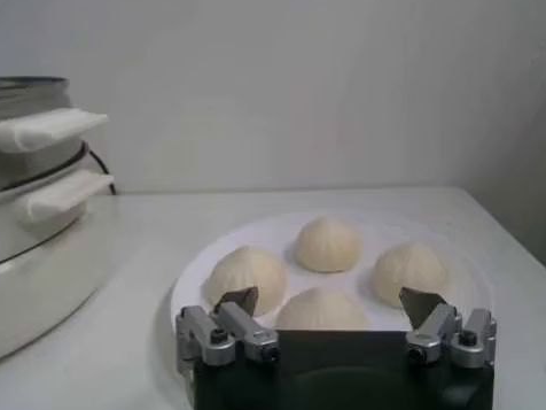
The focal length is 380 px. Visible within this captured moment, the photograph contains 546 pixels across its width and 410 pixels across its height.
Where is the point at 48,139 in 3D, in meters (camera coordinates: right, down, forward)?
(-0.178, -0.052, 0.319)

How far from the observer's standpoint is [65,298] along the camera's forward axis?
0.395 m

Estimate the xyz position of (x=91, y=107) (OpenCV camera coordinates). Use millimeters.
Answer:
(-303, -164, 665)

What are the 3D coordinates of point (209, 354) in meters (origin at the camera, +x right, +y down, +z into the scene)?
(-0.023, 0.055, 0.140)

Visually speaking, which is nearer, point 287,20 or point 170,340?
point 170,340

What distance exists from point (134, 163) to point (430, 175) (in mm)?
533

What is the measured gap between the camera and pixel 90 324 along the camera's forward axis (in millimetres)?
396

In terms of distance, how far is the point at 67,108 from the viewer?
37.3 cm

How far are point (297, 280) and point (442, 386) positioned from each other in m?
0.314

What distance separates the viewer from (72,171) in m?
0.389

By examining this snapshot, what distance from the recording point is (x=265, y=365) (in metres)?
0.141

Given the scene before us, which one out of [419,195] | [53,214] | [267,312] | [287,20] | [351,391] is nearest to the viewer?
[351,391]

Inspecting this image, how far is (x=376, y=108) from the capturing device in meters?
0.613

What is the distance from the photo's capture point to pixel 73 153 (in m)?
0.398

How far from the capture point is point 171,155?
686mm

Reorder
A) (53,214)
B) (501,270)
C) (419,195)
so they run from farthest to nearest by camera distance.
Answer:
(419,195)
(501,270)
(53,214)

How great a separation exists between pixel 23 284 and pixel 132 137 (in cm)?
37.7

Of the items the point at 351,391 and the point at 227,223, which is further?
the point at 227,223

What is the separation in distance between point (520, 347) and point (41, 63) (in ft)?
2.526

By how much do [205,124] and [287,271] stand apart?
0.325 metres

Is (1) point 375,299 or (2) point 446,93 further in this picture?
(2) point 446,93

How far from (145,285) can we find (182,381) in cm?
16.2

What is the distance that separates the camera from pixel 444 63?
0.574 metres
